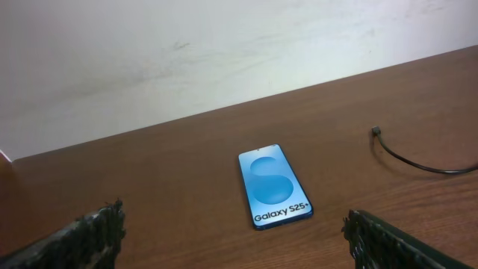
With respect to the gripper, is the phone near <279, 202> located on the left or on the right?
Looks like right.
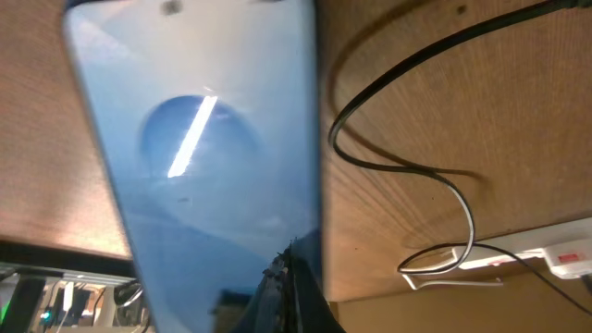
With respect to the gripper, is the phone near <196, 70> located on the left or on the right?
Looks like left.
